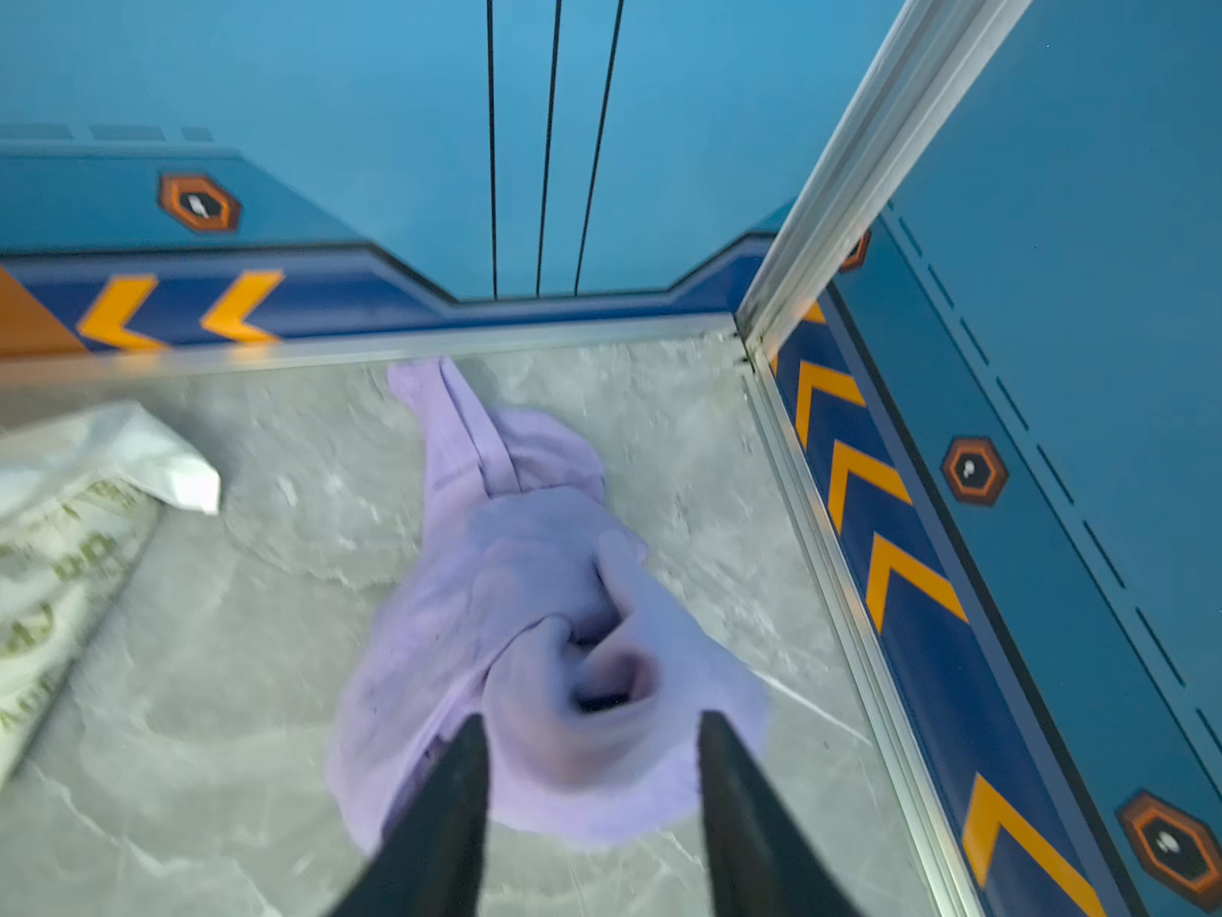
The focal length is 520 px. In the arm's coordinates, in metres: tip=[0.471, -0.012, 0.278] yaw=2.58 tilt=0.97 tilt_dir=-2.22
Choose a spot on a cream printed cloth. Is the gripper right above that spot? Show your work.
Cream printed cloth: pixel (17, 523)
Going straight down, the gripper lands at: (532, 743)
Error right in the image ~ -0.296 m
Error up in the image ~ 0.102 m
Image right, in the arm's axes = (cos(yaw), sin(yaw)) = (cos(2.58), sin(2.58)) = (-0.846, 0.533)
Image up, in the arm's axes = (-sin(yaw), cos(yaw)) = (-0.533, -0.846)
Move = error right * image right + error up * image up = -0.296 * (-0.846, 0.533) + 0.102 * (-0.533, -0.846) = (0.196, -0.244) m
Goal = tip + move = (0.471, -0.012) + (0.196, -0.244) = (0.667, -0.256) m
Distance to move = sqrt(0.196**2 + (-0.244)**2) = 0.313 m
Lined up (within 0.02 m)? 0.313 >= 0.02, so no
